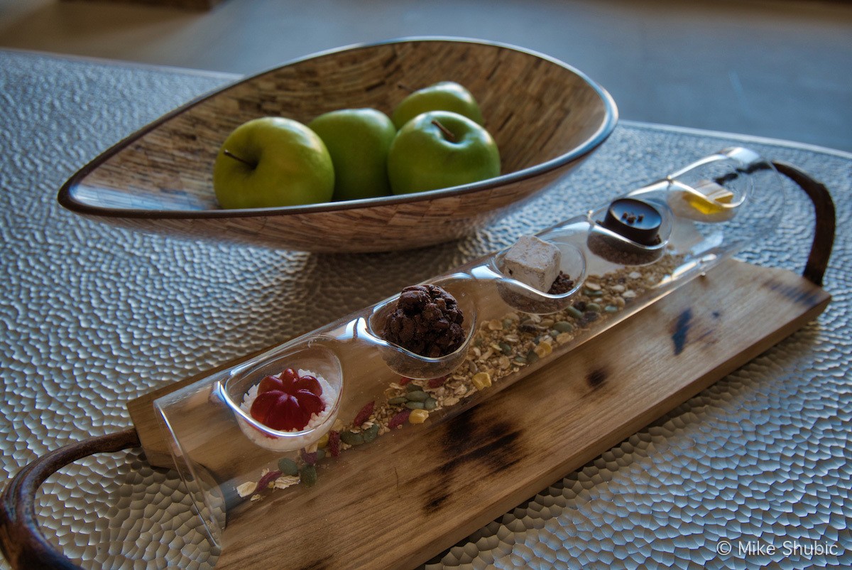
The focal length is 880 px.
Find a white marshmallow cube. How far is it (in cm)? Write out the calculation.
Location: (532, 262)
Endpoints: (506, 251), (558, 272)
Size in the image = √((558 - 506)² + (272 - 251)²) = 56 px
Physical size ≈ 3.2 cm
Distance from the camera = focal length · physical size / size in the image = 880 · 3.2 / 56 = 50.3 cm
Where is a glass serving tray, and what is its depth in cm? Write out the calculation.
Location: (478, 365)
Endpoints: (184, 480), (776, 182)
Size in the image = √((776 - 184)² + (480 - 182)²) = 663 px
Physical size ≈ 36.3 cm
Distance from the camera = focal length · physical size / size in the image = 880 · 36.3 / 663 = 48.2 cm
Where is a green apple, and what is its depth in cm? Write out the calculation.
Location: (272, 165)
Endpoints: (213, 169), (331, 163)
Size in the image = √((331 - 213)² + (169 - 163)²) = 118 px
Physical size ≈ 7.5 cm
Distance from the camera = focal length · physical size / size in the image = 880 · 7.5 / 118 = 55.9 cm
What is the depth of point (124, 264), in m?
0.622
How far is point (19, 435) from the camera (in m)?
0.498
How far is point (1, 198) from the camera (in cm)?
68.0
